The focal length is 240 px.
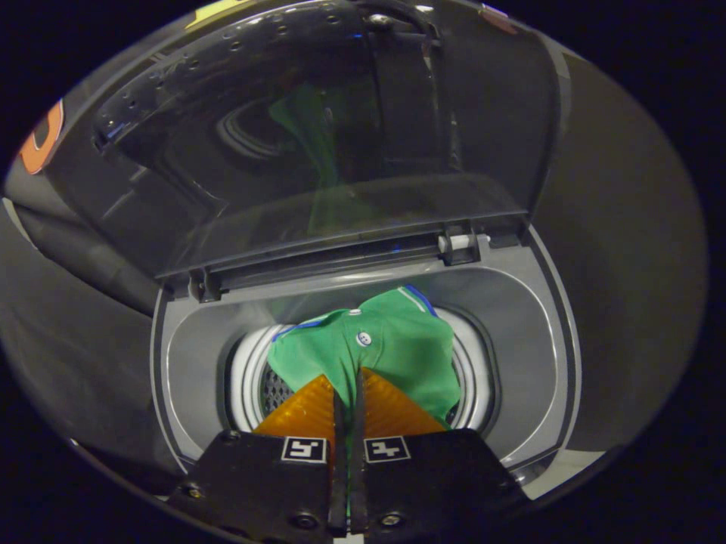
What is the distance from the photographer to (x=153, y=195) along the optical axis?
0.392ft

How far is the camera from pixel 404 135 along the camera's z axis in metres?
0.121

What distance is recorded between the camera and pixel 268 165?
12.8cm

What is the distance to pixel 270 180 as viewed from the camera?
13.7 cm

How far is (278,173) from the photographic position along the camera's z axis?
0.441 feet
